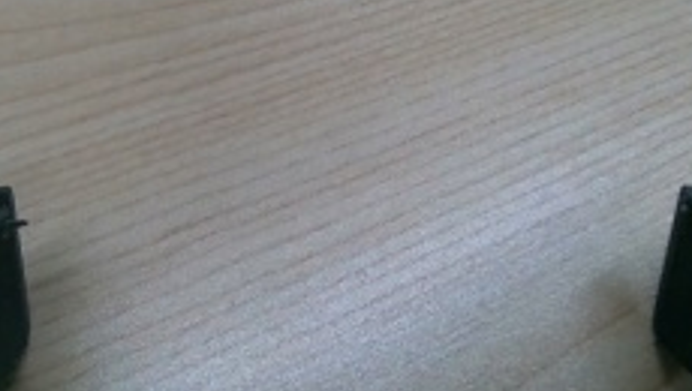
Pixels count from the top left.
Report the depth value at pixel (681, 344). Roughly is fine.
9 cm
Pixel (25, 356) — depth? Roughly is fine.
9 cm
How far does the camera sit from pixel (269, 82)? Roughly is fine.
11 cm
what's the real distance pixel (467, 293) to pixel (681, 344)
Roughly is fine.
3 cm
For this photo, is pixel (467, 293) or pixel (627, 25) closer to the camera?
pixel (467, 293)
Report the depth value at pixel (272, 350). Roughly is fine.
10 cm
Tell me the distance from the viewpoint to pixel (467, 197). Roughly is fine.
11 cm
